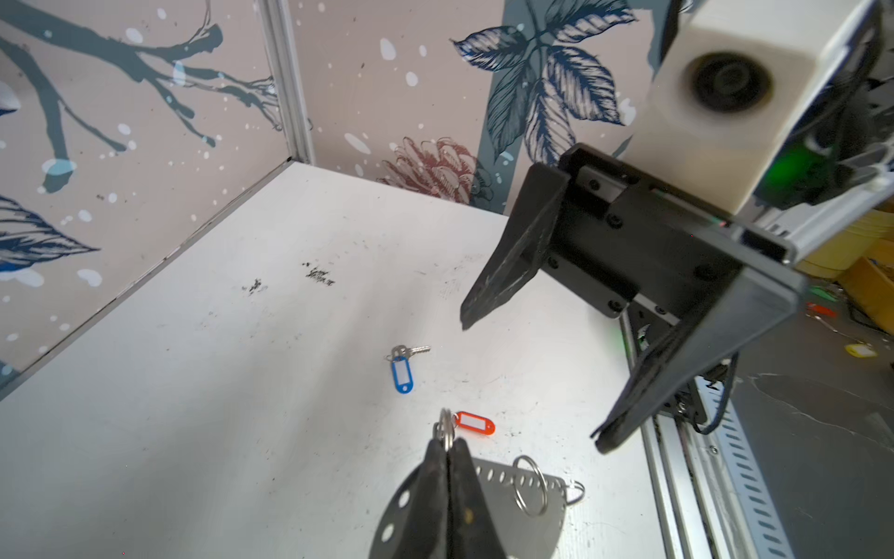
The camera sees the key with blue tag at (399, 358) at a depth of 17 inches.
